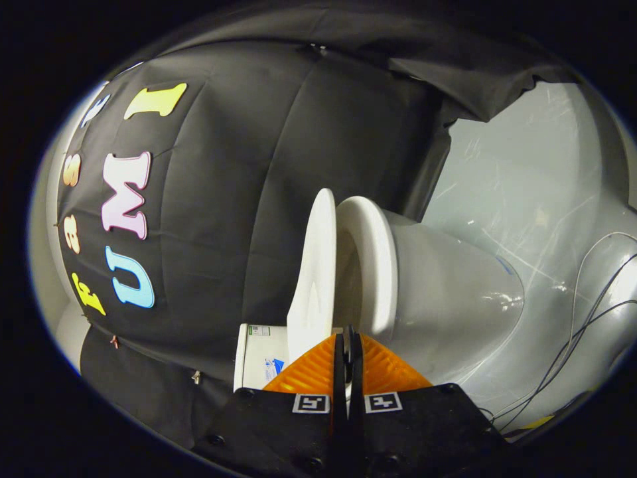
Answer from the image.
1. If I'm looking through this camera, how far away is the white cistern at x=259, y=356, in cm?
That's 39.2 cm.
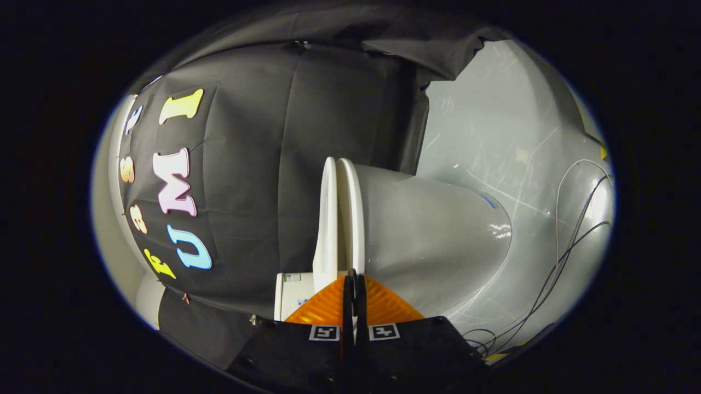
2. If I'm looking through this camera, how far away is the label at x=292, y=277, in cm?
That's 46.6 cm.
